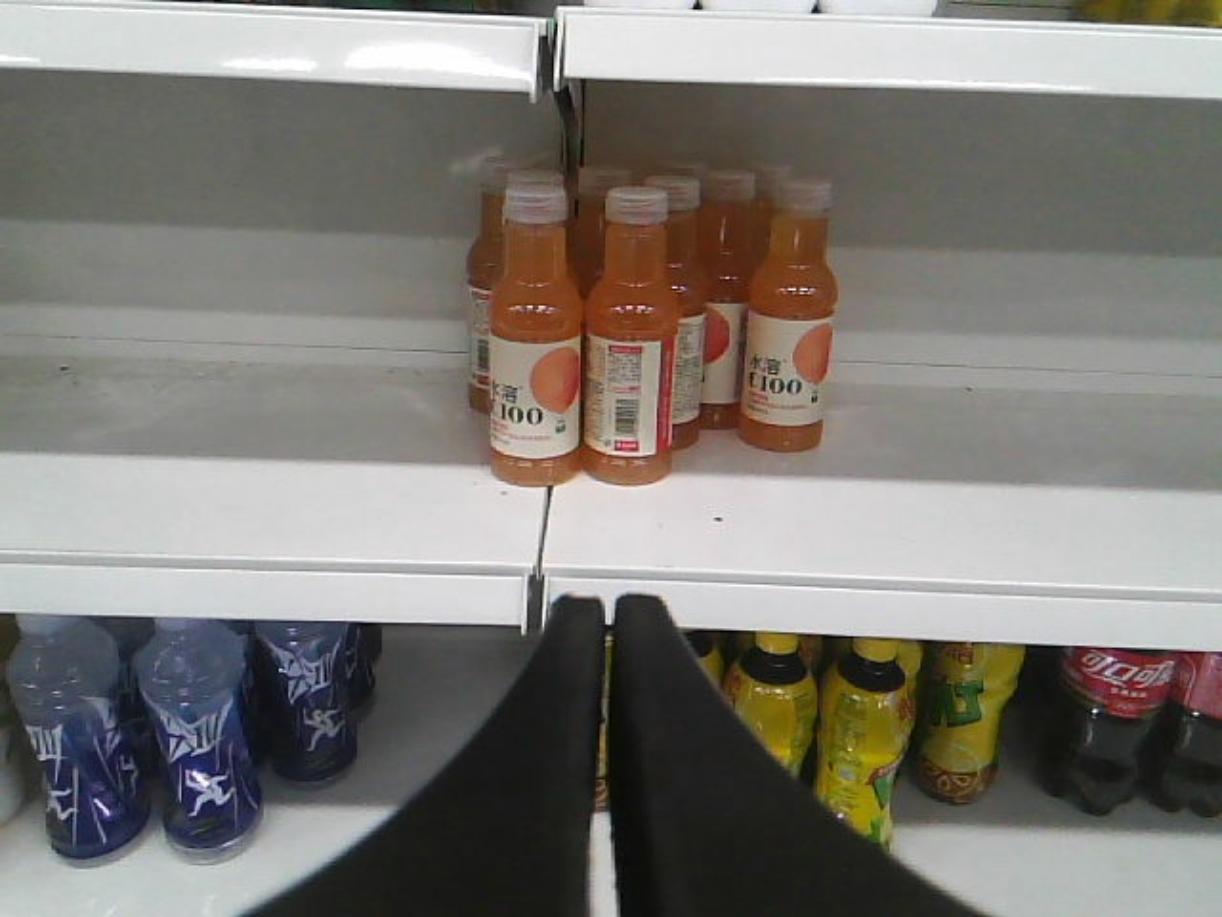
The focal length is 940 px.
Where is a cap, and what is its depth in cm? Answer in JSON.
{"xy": [634, 205], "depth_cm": 59.1}
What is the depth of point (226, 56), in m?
0.429
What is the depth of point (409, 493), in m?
0.630
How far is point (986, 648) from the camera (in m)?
0.717
